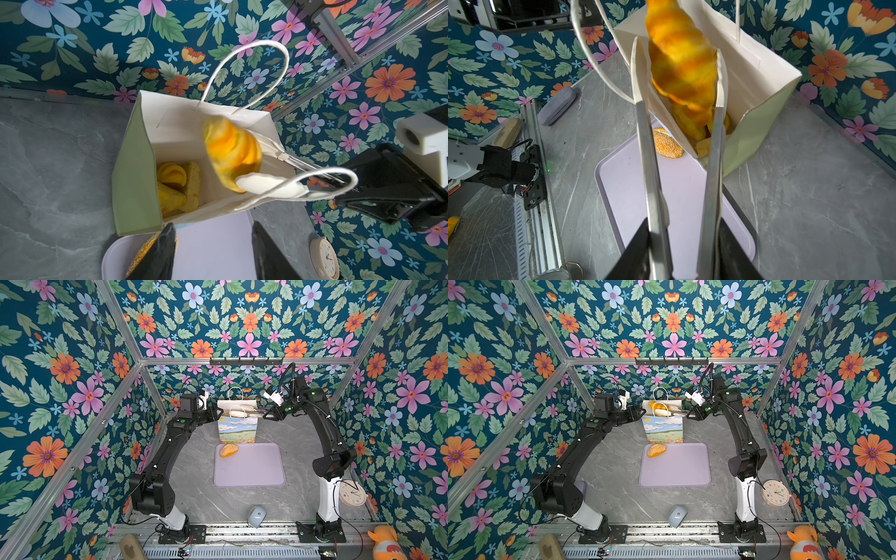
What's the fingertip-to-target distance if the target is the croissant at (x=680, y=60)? 0.116 m.
